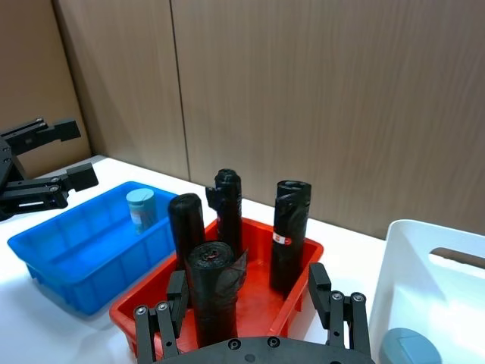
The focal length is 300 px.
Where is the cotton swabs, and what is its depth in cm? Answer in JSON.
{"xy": [140, 210], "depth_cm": 52.8}
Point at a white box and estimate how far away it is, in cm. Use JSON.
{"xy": [416, 262], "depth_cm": 41.1}
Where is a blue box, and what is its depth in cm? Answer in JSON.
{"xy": [67, 258], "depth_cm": 50.8}
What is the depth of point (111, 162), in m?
0.88
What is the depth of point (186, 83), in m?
0.64
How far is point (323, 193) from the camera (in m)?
0.58
